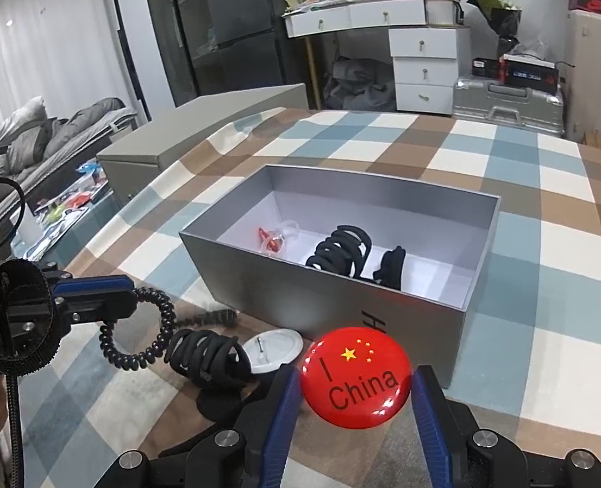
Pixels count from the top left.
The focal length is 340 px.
Looking through the camera, point [327, 438] is about 14.6 centimeters away.
As the crow flies, point [286, 390] to point [125, 173] is 66.0 centimeters.
Weighing point [286, 390] against point [212, 314] for camera distance, the nearer is point [286, 390].
Between point [125, 173] and point [195, 141], the one that lies farther from the camera is point [125, 173].
From the viewpoint of this photo, point [570, 227] is 22.2 centimeters away.
From the lens, point [457, 77] is about 133.0 centimeters away.
The distance of point [195, 141] from point [570, 227] is about 51.8 centimeters.
Point [457, 77] and point [212, 314] sit about 159.8 centimeters from each other.
